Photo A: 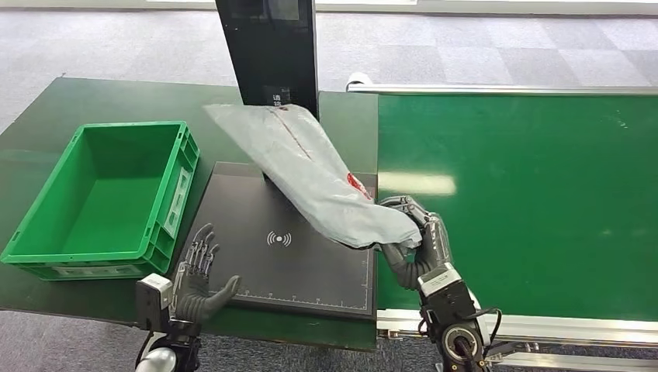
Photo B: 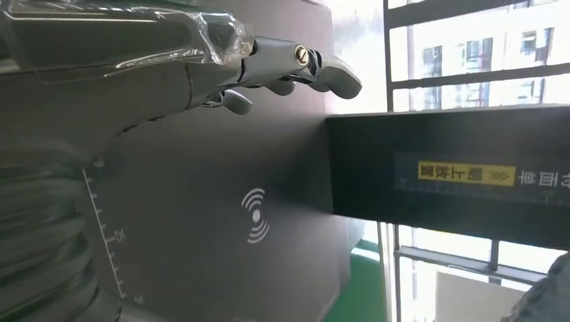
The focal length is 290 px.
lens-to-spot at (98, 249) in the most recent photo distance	0.164 m
